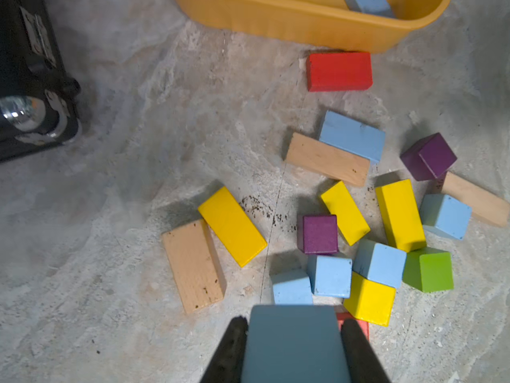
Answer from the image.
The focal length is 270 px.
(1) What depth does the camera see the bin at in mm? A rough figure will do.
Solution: 212 millimetres
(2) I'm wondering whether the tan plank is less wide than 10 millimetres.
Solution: No
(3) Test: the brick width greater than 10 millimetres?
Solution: Yes
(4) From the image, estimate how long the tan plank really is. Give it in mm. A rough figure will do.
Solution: 75 millimetres
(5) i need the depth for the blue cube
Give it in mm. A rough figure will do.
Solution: 79 millimetres
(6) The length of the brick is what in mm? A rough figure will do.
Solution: 60 millimetres
